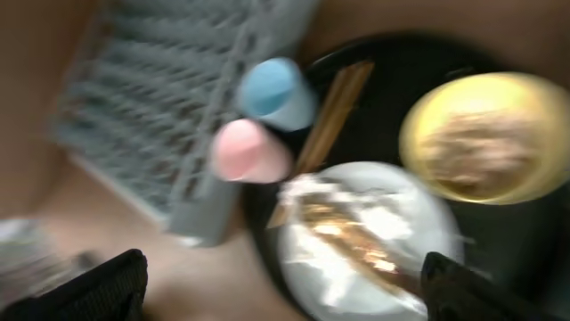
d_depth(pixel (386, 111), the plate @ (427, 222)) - 2.2in
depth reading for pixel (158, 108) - 22.6in
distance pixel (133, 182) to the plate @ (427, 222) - 20.3in
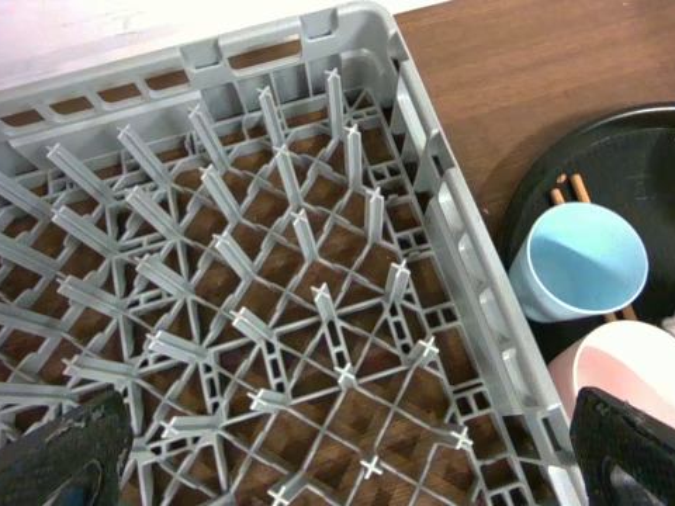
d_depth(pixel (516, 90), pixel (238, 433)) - 4.0in
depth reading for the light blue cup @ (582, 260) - 13.1in
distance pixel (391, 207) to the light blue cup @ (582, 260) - 6.2in
